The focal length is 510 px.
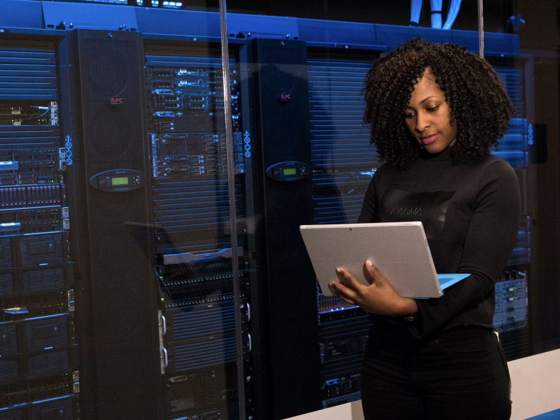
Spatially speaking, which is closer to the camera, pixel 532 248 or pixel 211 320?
pixel 211 320

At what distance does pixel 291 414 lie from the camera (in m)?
2.39

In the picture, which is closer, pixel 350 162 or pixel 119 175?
pixel 119 175

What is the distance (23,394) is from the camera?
1.96 meters

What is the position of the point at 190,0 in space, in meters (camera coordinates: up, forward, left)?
(0.91, 2.21, 0.39)

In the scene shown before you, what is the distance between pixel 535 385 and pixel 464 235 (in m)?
2.07

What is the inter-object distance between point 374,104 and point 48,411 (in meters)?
1.71

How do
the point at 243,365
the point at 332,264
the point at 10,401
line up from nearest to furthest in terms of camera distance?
the point at 332,264, the point at 10,401, the point at 243,365

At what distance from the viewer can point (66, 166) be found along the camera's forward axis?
2026 mm

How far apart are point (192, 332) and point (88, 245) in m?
0.58

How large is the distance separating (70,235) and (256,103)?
0.98 meters

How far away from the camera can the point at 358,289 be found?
3.81ft

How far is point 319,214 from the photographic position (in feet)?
8.04

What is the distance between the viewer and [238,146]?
2.28 m

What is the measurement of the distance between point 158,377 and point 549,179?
8.08 ft

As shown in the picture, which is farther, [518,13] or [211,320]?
[518,13]

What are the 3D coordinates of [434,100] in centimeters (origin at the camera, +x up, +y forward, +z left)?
(28, 131, -40)

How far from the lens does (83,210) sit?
2.04 metres

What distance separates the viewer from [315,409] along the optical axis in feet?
8.03

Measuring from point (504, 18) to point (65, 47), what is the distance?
2.33m

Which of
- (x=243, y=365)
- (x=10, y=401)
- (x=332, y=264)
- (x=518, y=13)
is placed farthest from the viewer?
(x=518, y=13)

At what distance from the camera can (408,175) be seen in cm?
137

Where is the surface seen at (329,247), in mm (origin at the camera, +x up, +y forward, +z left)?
(-88, 1192, -117)
